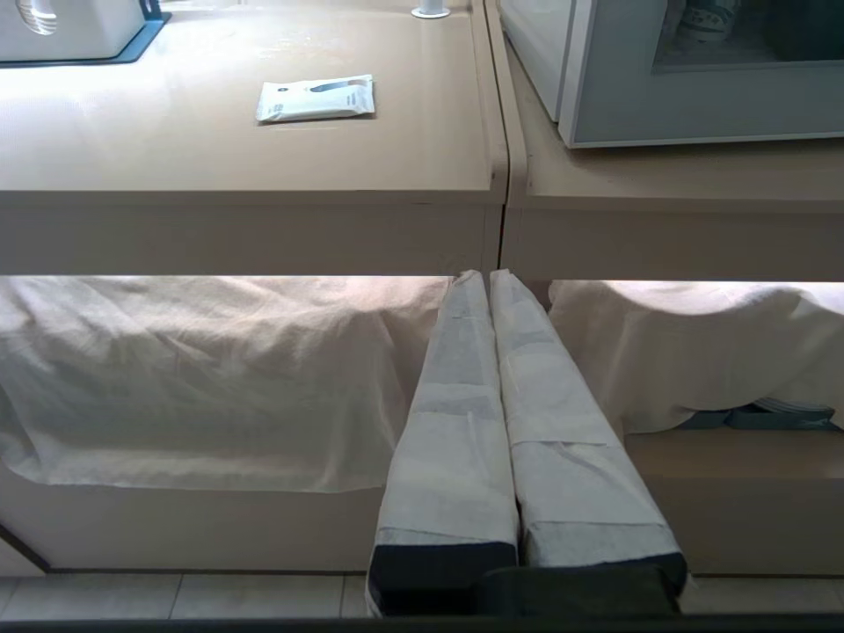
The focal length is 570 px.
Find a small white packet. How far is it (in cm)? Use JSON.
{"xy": [316, 98], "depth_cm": 61.9}
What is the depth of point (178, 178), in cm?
51.2
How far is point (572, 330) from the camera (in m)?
0.861
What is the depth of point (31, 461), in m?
0.869
